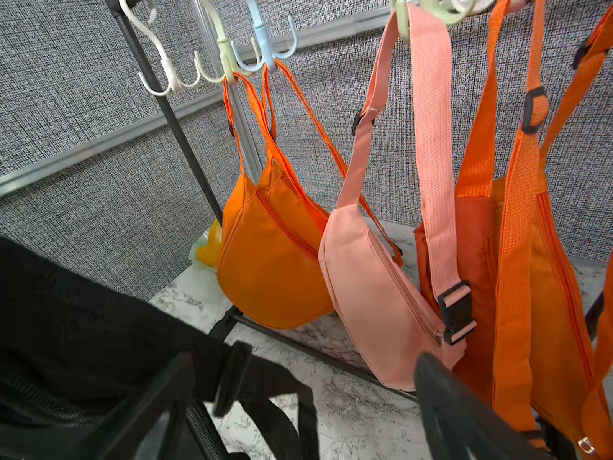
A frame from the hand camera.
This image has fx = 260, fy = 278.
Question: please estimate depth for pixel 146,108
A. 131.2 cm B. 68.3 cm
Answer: B. 68.3 cm

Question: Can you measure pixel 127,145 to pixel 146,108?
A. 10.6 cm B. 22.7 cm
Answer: A. 10.6 cm

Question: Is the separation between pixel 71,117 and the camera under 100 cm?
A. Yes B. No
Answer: A. Yes

